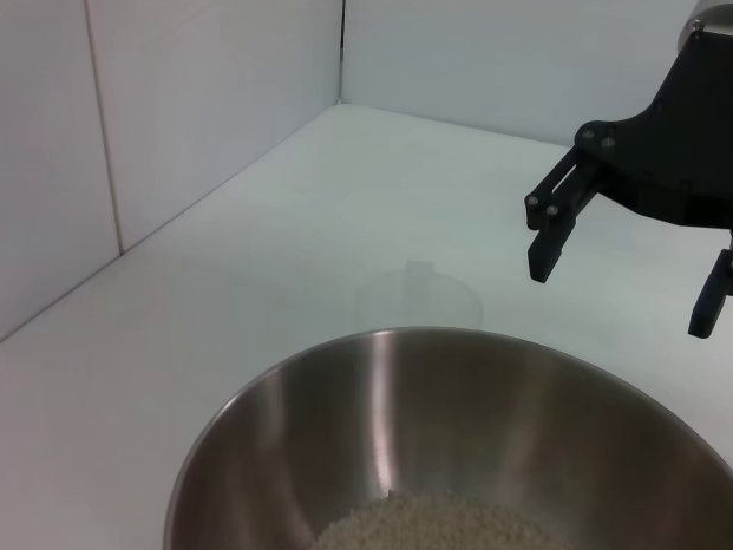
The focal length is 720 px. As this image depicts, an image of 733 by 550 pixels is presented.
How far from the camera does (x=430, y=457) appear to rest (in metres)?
0.369

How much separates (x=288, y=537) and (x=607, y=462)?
0.153 m

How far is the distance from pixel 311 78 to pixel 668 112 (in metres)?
0.534

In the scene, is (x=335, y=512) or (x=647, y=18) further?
(x=647, y=18)

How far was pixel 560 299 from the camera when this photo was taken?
1.753 ft

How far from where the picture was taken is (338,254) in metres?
0.571

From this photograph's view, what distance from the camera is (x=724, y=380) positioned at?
46.8 cm

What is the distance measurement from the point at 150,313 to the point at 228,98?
22.5cm

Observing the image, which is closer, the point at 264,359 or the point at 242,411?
the point at 242,411

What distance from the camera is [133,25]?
496 mm

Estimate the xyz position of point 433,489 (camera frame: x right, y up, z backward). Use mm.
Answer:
(34, -109, -368)

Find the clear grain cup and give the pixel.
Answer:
[418,300]

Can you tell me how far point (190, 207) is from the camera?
0.619m

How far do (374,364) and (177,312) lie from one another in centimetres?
19.8

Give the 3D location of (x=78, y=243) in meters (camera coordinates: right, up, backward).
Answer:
(-0.200, 0.022, -0.503)

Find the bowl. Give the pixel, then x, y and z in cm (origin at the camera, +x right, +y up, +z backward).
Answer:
[465, 395], at (5.0, -6.2, -36.5)

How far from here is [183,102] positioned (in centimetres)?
57.0

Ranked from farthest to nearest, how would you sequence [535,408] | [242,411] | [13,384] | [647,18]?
[647,18] > [13,384] > [535,408] > [242,411]

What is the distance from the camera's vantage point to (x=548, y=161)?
0.739m
